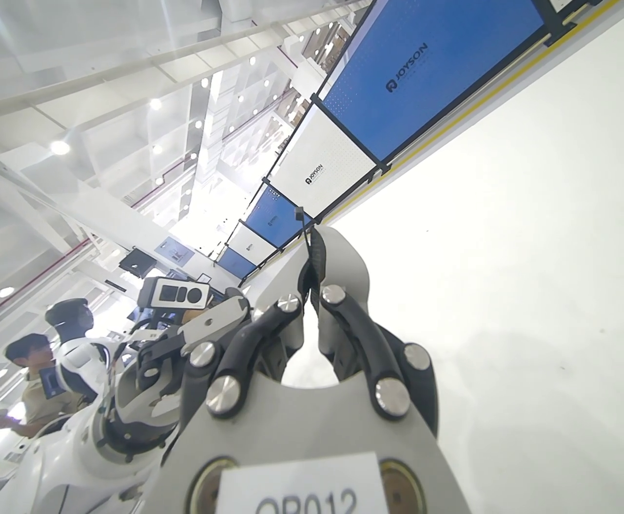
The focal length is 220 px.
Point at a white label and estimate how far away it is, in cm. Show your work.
Pixel: (345, 484)
Endpoints: (220, 483), (381, 483)
Span in pixels = 381 − 220 = 161 px
Actual span ≈ 3.2 cm
Depth = focal length × actual span ÷ span in pixels = 220 × 3.2 ÷ 161 = 4.4 cm
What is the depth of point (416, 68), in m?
1.544
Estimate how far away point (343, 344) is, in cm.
8.2
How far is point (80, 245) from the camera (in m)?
3.806
